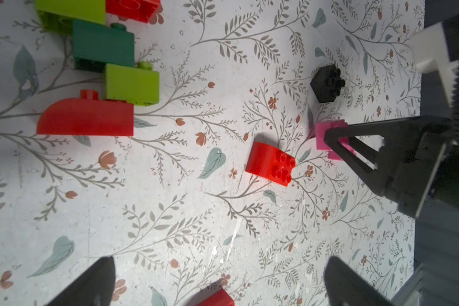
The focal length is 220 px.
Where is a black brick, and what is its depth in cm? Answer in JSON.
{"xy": [327, 83], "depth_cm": 26.6}
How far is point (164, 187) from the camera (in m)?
0.181
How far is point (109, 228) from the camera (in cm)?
16.0
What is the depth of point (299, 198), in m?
0.279
